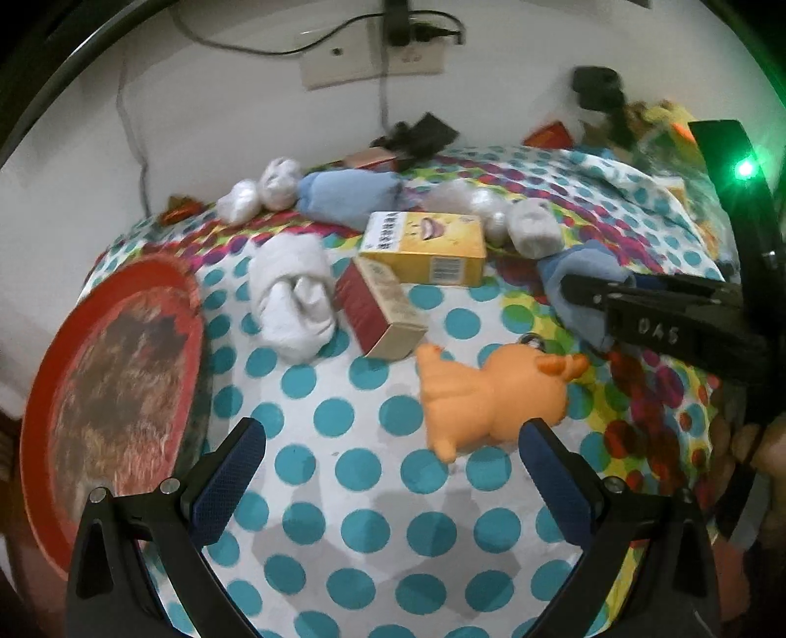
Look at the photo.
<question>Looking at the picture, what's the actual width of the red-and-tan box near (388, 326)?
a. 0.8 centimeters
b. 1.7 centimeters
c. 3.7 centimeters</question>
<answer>c</answer>
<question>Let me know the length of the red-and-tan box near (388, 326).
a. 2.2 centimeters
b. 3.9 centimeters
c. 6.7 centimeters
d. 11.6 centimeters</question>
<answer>c</answer>
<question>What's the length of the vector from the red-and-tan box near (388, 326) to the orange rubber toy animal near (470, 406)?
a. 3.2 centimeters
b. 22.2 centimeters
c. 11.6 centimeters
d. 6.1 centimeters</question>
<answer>d</answer>
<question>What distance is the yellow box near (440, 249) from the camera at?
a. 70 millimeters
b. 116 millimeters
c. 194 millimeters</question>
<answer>c</answer>
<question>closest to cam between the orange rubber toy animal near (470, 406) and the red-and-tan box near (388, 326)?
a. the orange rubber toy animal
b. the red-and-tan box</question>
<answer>a</answer>
